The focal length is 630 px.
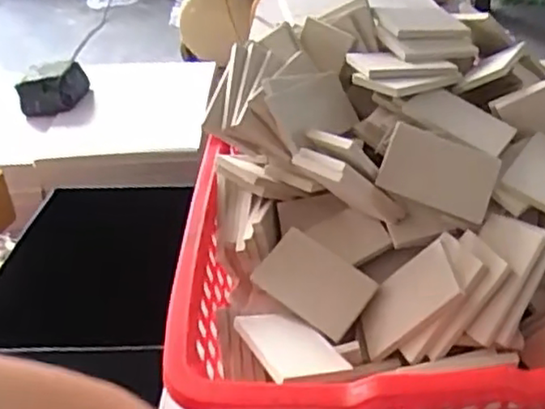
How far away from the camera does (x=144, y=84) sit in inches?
75.02

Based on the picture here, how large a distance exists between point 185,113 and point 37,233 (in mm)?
816

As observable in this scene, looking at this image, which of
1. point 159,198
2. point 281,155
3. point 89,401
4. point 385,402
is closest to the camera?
point 89,401

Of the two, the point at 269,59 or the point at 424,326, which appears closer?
the point at 424,326

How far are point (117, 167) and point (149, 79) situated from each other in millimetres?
445

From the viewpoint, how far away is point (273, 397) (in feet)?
1.390

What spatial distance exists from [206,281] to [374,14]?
0.289 metres

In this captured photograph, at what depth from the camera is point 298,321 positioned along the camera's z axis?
0.521m

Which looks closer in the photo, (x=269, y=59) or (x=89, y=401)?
(x=89, y=401)

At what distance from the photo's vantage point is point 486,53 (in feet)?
1.994

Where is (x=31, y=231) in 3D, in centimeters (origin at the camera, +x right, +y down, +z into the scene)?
(-40.0, 3.7, 120.9)

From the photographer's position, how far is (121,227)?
3.935ft

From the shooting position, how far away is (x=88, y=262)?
3.957ft

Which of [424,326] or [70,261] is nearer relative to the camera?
[424,326]

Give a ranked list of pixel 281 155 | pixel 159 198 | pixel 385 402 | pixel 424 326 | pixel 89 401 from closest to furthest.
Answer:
1. pixel 89 401
2. pixel 385 402
3. pixel 424 326
4. pixel 281 155
5. pixel 159 198

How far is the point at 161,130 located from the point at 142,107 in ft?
0.314

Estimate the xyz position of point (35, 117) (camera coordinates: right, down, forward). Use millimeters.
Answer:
(-551, -218, 1638)

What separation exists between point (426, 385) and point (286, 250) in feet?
0.584

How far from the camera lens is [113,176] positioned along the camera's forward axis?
1538 millimetres

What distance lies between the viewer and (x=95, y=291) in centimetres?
120.5

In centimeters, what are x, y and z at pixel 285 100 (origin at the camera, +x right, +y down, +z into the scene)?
(1.1, -8.8, 53.9)

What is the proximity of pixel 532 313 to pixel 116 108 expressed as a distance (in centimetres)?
170.0

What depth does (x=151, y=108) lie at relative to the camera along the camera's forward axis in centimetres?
197.1
